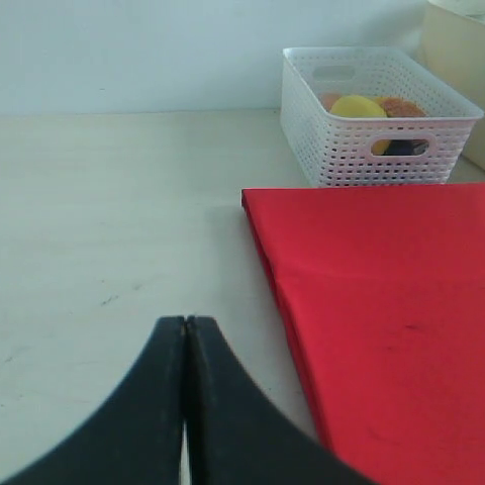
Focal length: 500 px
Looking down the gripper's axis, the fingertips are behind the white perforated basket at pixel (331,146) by 35.7 cm.
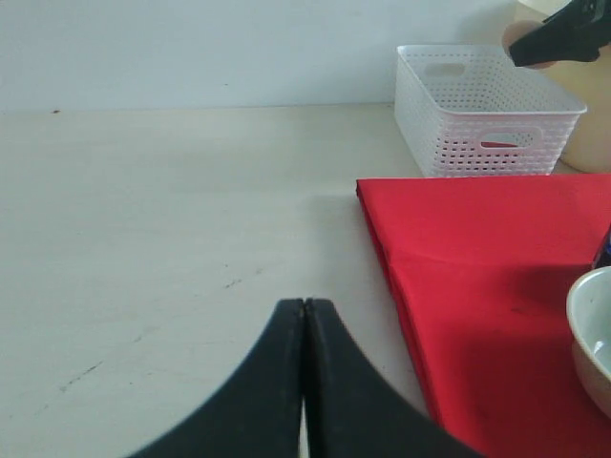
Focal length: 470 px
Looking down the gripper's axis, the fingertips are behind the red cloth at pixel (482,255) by 25.4 cm.
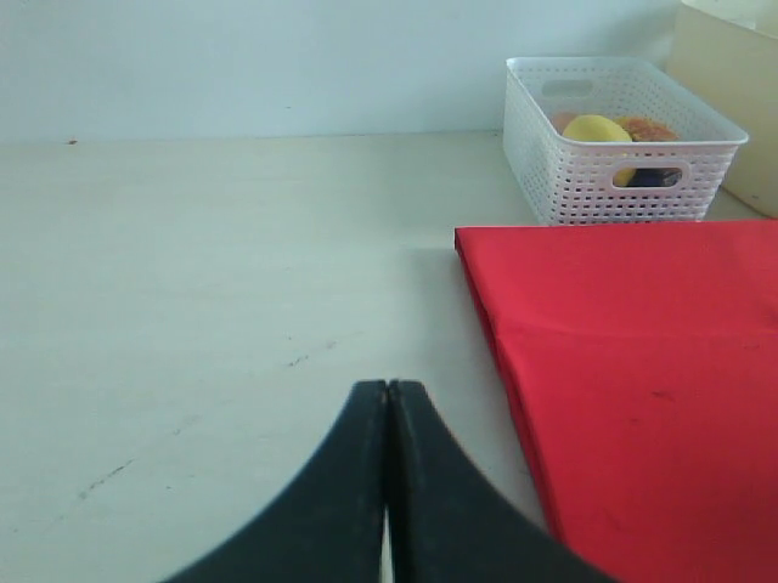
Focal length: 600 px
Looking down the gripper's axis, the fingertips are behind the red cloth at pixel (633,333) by 23.8 cm.
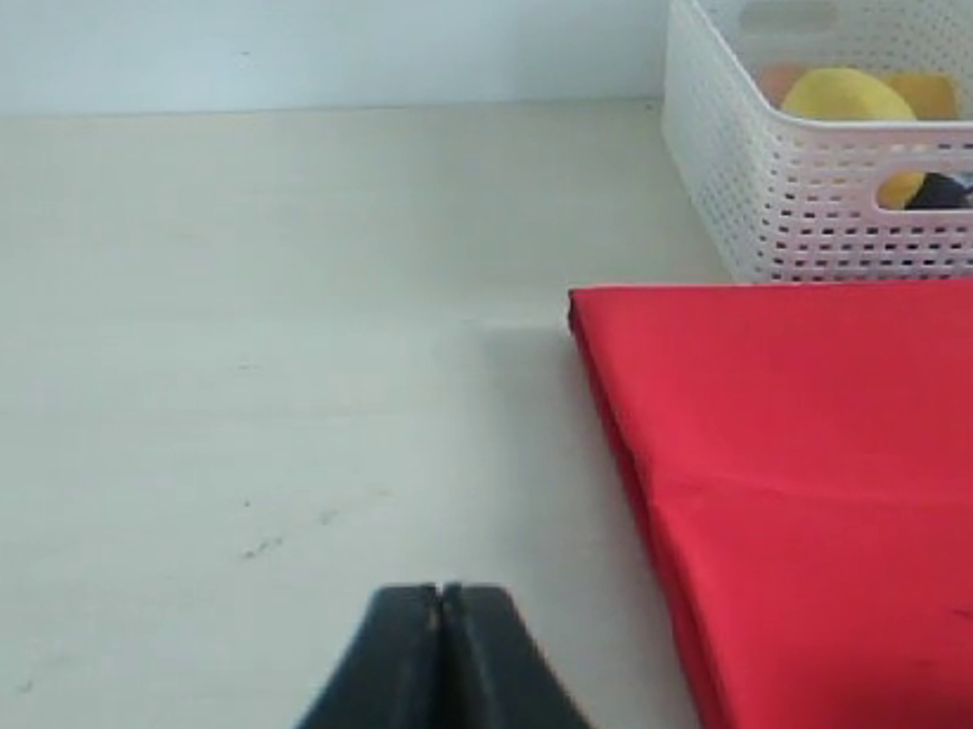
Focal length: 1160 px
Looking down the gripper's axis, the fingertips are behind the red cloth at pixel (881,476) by 25.4 cm.
